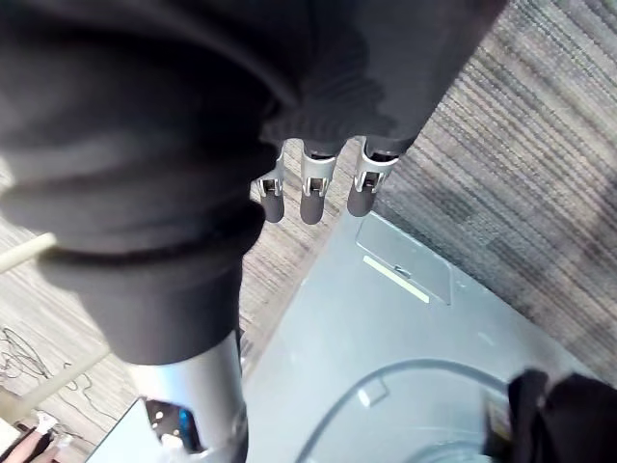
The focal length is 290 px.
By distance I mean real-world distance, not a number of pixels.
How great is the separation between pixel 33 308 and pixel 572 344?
5.441 ft

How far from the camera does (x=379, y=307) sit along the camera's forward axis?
31.4cm

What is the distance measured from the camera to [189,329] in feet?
0.196

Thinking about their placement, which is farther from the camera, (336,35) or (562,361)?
(562,361)

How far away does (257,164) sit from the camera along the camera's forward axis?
0.062m

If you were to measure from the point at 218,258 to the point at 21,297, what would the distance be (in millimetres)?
1551

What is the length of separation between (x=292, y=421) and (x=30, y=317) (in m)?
1.523

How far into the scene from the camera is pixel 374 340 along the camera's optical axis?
11.16 inches

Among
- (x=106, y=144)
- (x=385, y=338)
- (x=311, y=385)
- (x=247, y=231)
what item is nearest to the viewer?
(x=106, y=144)

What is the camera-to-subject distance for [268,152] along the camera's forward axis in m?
0.066

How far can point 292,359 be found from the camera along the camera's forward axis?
0.239 m

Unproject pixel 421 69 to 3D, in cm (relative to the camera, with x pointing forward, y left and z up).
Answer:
(6.8, -2.8, 4.0)

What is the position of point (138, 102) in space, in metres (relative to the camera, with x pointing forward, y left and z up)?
(0.042, 0.023, 0.020)

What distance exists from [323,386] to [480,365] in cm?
20.9

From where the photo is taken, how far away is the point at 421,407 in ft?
0.849

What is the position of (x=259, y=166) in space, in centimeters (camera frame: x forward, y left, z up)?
(6.3, 0.9, 1.7)

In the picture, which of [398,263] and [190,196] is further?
[398,263]

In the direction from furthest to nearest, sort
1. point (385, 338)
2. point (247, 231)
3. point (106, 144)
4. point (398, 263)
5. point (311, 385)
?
point (398, 263)
point (385, 338)
point (311, 385)
point (247, 231)
point (106, 144)

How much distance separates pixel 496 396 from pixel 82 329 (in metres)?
1.322

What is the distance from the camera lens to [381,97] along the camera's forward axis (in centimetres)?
7.4

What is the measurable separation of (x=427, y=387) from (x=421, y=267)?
16.9 centimetres

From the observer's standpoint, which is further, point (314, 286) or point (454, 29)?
point (314, 286)

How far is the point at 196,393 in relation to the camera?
2.64 inches
